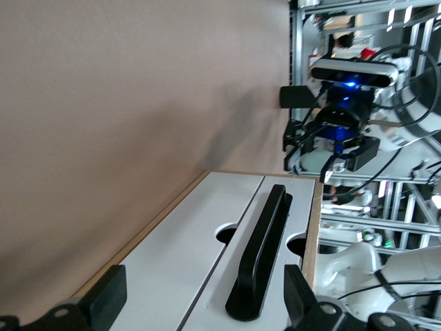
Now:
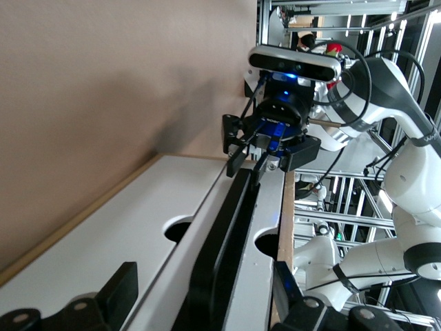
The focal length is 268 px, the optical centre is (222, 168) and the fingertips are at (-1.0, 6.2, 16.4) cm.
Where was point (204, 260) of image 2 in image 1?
[248, 254]
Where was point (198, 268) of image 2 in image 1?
[244, 260]
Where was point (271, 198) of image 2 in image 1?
[301, 208]
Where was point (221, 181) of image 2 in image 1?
[260, 194]
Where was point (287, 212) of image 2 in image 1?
[314, 220]
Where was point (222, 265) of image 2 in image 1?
[261, 260]
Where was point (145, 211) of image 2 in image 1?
[199, 219]
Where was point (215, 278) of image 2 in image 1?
[256, 268]
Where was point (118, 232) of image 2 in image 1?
[180, 236]
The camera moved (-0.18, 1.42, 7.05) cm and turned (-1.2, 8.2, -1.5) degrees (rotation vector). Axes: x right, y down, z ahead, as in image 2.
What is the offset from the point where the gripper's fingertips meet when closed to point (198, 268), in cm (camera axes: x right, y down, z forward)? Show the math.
In image 1: (244, 260)
Lens distortion: small
With the camera's turn undone = (244, 260) rotated by (1.2, -8.2, 1.5) degrees = (203, 254)
Disparity in y = 254 - 268 = -14 px
Pixels from centre = 254 - 168 = 86 px
Depth = (focal length * move down - pixels from centre * move ahead) / disparity = (268 * 1.42 - 86 * 7.05) / (-14) = (380.56 - 606.3) / (-14) = -225.74 / (-14) = 16.1 cm
Right of the camera = (x - centre x) * depth / focal length = (198 - 222) * 16.1 / 268 = -1.4 cm
Down from the camera = (y - centre y) * depth / focal length = (268 - 168) * 16.1 / 268 = 6.0 cm
From the fingertips = (right, down, depth) - fingertips = (-1.4, 6.0, 16.1) - (-1.0, 6.2, 16.4) = (-0.4, -0.2, -0.3) cm
Between the fingers? yes
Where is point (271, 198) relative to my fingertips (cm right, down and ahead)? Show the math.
In image 1: (301, 208)
Lens distortion: small
With the camera's turn undone = (301, 208) rotated by (1.2, -8.2, 1.5) degrees = (260, 203)
Disparity in x = 260 - 271 = -11 px
Pixels from centre = 260 - 222 = 38 px
Depth = (focal length * move right - pixels from centre * move ahead) / disparity = (268 * (-0.18) - 38 * 7.05) / (-11) = (-48.24 - 267.9) / (-11) = -316.14 / (-11) = 28.7 cm
Right of the camera = (x - centre x) * depth / focal length = (271 - 222) * 28.7 / 268 = 5.2 cm
Down from the camera = (y - centre y) * depth / focal length = (198 - 168) * 28.7 / 268 = 3.2 cm
From the fingertips = (right, down, depth) - fingertips = (5.2, 3.2, 28.7) - (-1.0, 6.2, 16.4) = (6.2, -3.0, 12.3) cm
Between the fingers? no
